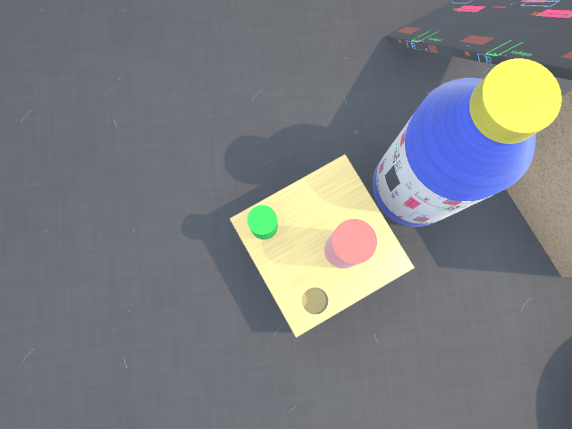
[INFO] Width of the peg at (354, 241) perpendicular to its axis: 2.3cm
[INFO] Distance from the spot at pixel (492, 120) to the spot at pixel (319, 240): 13.2cm
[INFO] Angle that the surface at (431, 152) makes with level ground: 62°
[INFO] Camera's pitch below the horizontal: 81°
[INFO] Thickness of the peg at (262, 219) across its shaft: 1.7cm
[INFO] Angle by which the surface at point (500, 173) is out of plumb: 28°
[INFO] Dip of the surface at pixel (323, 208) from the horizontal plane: 0°
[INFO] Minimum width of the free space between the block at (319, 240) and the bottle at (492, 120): 1.1cm
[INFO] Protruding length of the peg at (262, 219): 2.5cm
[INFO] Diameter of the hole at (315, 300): 1.6cm
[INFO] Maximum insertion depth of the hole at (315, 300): 1.6cm
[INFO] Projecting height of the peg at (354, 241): 4.8cm
